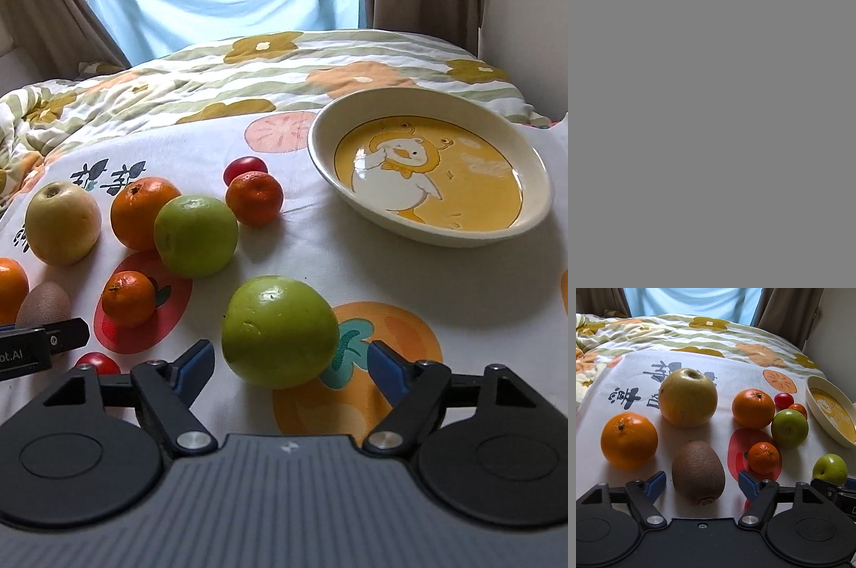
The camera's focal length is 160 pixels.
<question>The flowered quilt @ <640, 335> and the yellow apple @ <687, 397>: distance? Tell me briefly.</question>
<answer>It's about 86.5 cm.</answer>
<question>Let me know the depth of the brown kiwi @ <698, 472>. Tell me briefly.</question>
<answer>It's 13.2 cm away.</answer>
<question>Between the spot at <656, 488> and the small mandarin @ <763, 458>, which is further from where the shot was taken? Tell me briefly.</question>
<answer>The small mandarin @ <763, 458> is the farther one.</answer>
<question>Quick one: depth of the flowered quilt @ <640, 335>? Tell me briefly.</question>
<answer>It's 74.6 cm away.</answer>
<question>which one closer to camera, the yellow apple @ <687, 397> or the spot at <741, 442>? Tell me briefly.</question>
<answer>The yellow apple @ <687, 397>, by the look of it.</answer>
<question>what depth is the spot at <801, 414> at
Tell me briefly.</question>
<answer>The depth is 19.4 cm.</answer>
